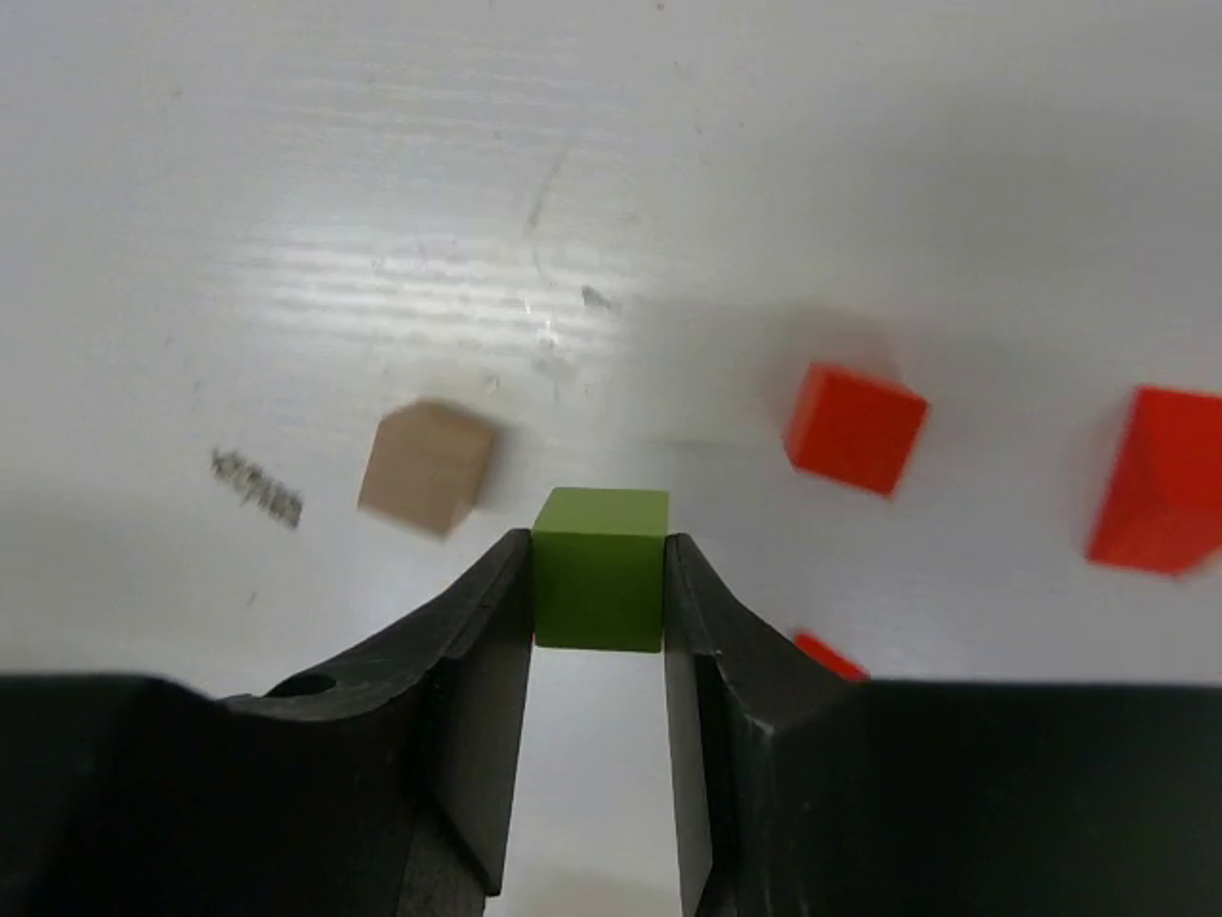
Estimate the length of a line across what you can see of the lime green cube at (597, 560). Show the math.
Actual size ≈ 3.2 cm
Endpoints: (593, 648), (601, 489)
Size in pixels = √((601 − 593)² + (648 − 489)²) = 159 px
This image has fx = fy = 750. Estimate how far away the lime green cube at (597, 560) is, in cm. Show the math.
Depth = focal length × actual size ÷ size in pixels = 750 × 3.2 ÷ 159 = 15.1 cm
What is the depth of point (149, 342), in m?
0.210
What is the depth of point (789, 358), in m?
0.193
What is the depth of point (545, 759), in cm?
23.0
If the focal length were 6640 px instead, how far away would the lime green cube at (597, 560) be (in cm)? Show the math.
Depth = focal length × actual size ÷ size in pixels = 6640 × 3.2 ÷ 159 = 133.6 cm
